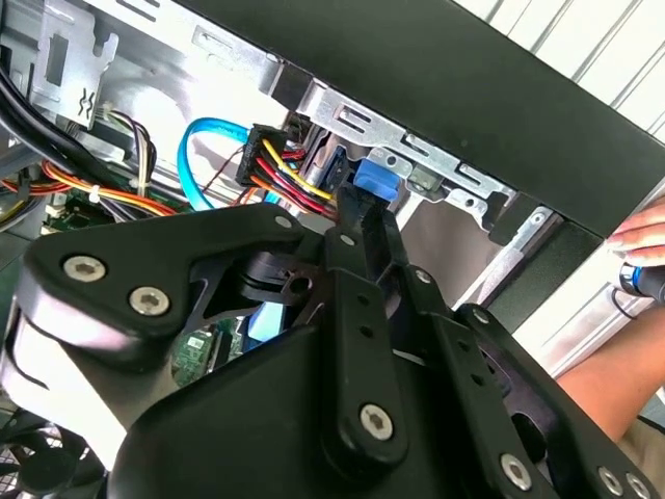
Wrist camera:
Q1. Tell me how far into the scene the disk sits, measured from the camera. (Unit: metres)
A1. 0.151

Q2. how long is the disk
(Unit: metres)
A2. 0.017

Q3. Edge to edge, how wide is the disk (metres)?
A3. 0.010

